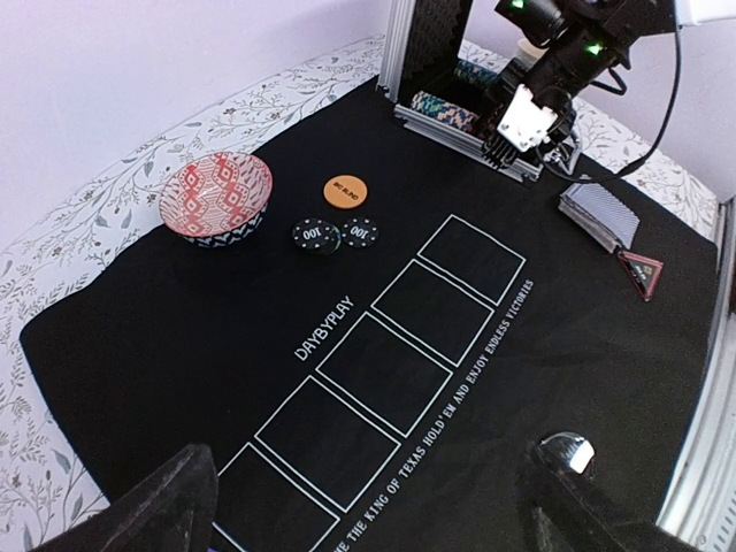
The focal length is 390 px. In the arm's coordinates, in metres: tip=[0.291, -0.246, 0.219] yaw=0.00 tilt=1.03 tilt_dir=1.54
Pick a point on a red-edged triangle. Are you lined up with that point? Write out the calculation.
Red-edged triangle: at (645, 270)
Where the gripper would land if lowered straight down: (353, 491)
Error right in the picture: about 0.343 m
Error up in the picture: about 0.206 m
Picture right, in the arm's axes = (cos(yaw), sin(yaw)) = (cos(0.00), sin(0.00)) = (1.000, 0.000)
Picture up, in the arm's axes = (-sin(yaw), cos(yaw)) = (0.000, 1.000)
Move = error right * picture right + error up * picture up = 0.343 * (1.000, 0.000) + 0.206 * (0.000, 1.000) = (0.343, 0.206) m
New position = tip + move = (0.291, -0.246) + (0.343, 0.206) = (0.634, -0.040) m
Length of the move = sqrt(0.343^2 + 0.206^2) = 0.400 m
Lined up (within 0.02 m)? 0.400 >= 0.02, so no
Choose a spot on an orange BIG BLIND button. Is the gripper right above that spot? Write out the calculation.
Orange BIG BLIND button: at (346, 192)
Where the gripper would land if lowered straight down: (353, 491)
Error right in the picture: about -0.012 m
Error up in the picture: about 0.303 m
Picture right, in the arm's axes = (cos(yaw), sin(yaw)) = (cos(0.00), sin(0.00)) = (1.000, 0.000)
Picture up, in the arm's axes = (-sin(yaw), cos(yaw)) = (0.000, 1.000)
Move = error right * picture right + error up * picture up = -0.012 * (1.000, 0.000) + 0.303 * (0.000, 1.000) = (-0.012, 0.303) m
New position = tip + move = (0.291, -0.246) + (-0.012, 0.303) = (0.279, 0.057) m
Length of the move = sqrt((-0.012)^2 + 0.303^2) = 0.303 m
Lined up (within 0.02 m)? 0.303 >= 0.02, so no
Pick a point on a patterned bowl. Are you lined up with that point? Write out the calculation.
Patterned bowl: at (215, 198)
Where the gripper would land if lowered straight down: (353, 491)
Error right in the picture: about -0.158 m
Error up in the picture: about 0.285 m
Picture right, in the arm's axes = (cos(yaw), sin(yaw)) = (cos(0.00), sin(0.00)) = (1.000, 0.000)
Picture up, in the arm's axes = (-sin(yaw), cos(yaw)) = (0.000, 1.000)
Move = error right * picture right + error up * picture up = -0.158 * (1.000, 0.000) + 0.285 * (0.000, 1.000) = (-0.158, 0.285) m
New position = tip + move = (0.291, -0.246) + (-0.158, 0.285) = (0.133, 0.039) m
Length of the move = sqrt((-0.158)^2 + 0.285^2) = 0.326 m
Lined up (within 0.02 m)? 0.326 >= 0.02, so no
